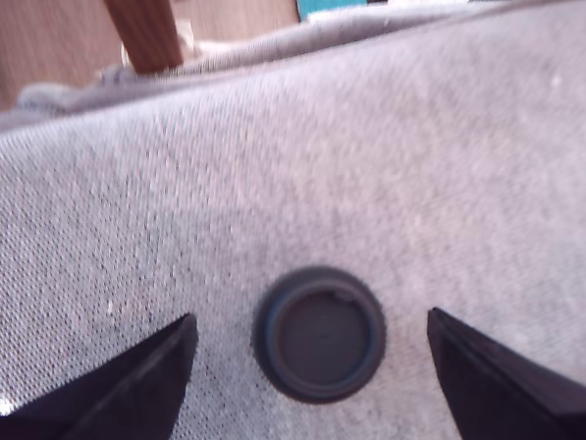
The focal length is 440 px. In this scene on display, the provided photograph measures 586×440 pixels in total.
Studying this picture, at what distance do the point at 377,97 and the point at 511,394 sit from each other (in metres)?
0.105

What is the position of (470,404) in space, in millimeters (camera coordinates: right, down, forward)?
(42, 43, 105)

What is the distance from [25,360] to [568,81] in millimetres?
212

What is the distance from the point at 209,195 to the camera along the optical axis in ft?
0.475

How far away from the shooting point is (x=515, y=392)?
86 mm

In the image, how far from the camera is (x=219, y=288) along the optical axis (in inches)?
5.70

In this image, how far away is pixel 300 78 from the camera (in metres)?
0.155

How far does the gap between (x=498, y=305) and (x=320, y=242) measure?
0.071 m

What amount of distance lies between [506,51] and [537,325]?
10.3 cm

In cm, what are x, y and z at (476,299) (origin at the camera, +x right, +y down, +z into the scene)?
(6.6, 2.9, 16.2)

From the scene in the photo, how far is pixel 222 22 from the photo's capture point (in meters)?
0.796

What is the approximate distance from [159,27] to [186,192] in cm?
11.7

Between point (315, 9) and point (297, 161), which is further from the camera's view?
point (315, 9)

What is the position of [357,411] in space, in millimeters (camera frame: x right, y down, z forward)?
(22, 65, 152)

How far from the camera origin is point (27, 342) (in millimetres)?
134

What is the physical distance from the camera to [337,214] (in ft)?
0.502

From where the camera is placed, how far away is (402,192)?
0.158m

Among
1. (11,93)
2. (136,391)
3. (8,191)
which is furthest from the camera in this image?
(11,93)

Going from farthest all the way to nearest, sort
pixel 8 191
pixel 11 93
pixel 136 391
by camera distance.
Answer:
pixel 11 93 > pixel 8 191 > pixel 136 391

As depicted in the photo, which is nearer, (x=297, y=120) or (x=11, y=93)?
(x=297, y=120)

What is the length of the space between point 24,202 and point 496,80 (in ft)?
0.544

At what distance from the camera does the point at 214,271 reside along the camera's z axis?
145 mm

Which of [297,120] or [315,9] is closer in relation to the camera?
[297,120]
